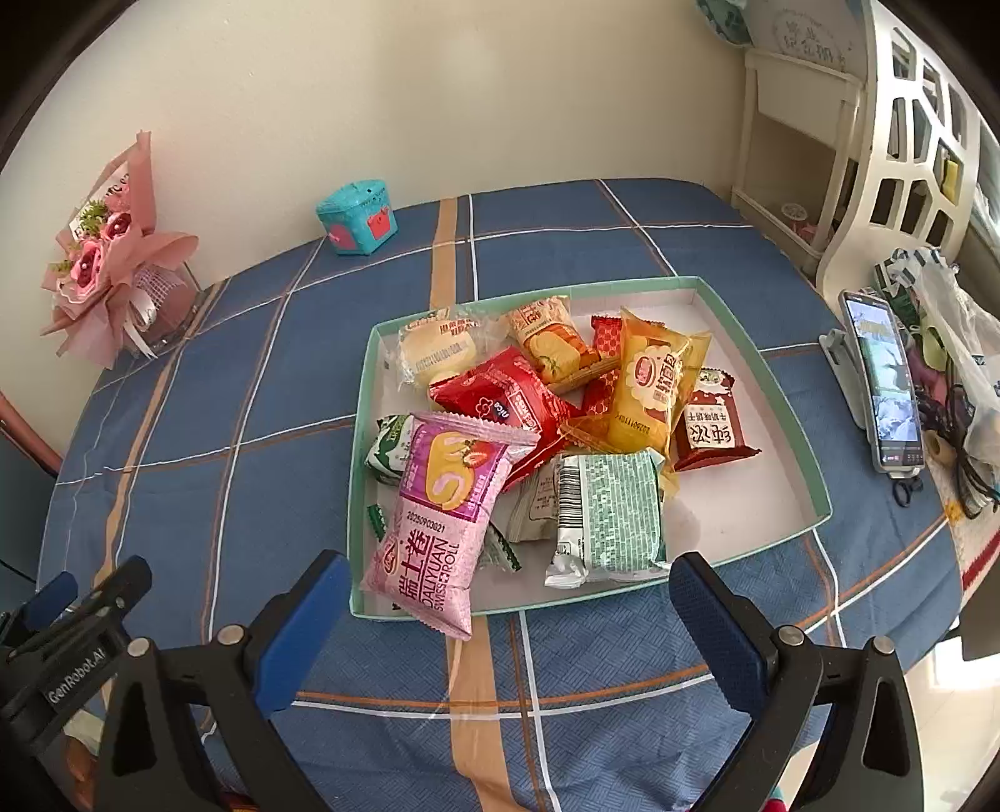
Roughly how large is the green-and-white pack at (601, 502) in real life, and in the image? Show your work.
Actual size ~ 6.3 cm
Endpoints: (598, 454), (607, 580)
Size in pixels = sqrt((607 - 598)**2 + (580 - 454)**2) = 126 px
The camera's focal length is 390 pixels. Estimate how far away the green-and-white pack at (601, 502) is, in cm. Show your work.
Distance = focal length * actual size / size in pixels = 390 * 6.3 / 126 = 19.5 cm
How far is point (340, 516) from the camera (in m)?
0.248
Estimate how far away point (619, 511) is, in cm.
17.8
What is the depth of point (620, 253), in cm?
36.4
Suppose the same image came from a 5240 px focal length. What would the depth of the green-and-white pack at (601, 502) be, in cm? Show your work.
Distance = focal length * actual size / size in pixels = 5240 * 6.3 / 126 = 262.0 cm
